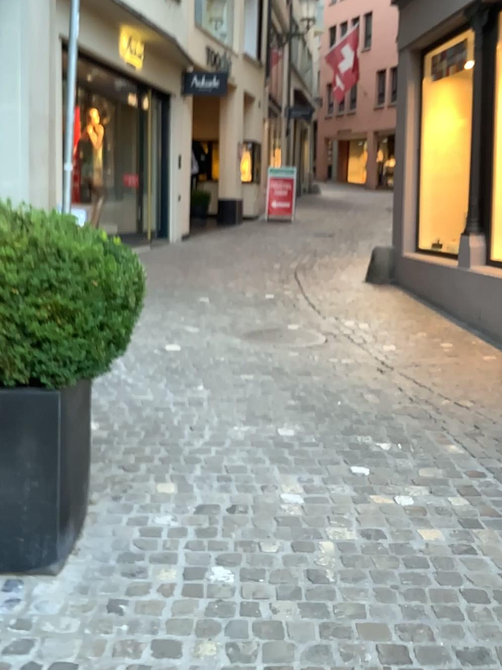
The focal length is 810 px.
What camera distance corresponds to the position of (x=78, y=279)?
249 centimetres

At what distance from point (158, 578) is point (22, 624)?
440 mm

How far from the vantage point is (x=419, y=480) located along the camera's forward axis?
3.53 meters

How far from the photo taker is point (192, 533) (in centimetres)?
294

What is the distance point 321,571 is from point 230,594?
331 mm

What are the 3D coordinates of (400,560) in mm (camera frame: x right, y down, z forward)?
(511, 765, 2798)

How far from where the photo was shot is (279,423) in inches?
165

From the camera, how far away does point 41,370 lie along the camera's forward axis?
248cm

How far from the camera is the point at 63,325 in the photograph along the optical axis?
248cm

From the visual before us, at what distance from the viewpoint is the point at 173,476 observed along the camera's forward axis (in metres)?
3.45

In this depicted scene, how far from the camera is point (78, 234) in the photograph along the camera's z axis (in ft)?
8.83

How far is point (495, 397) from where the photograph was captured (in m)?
4.78

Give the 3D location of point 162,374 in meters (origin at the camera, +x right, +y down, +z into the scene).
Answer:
(-0.53, 0.24, 4.93)

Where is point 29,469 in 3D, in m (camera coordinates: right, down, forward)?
(-0.69, 0.42, 2.60)
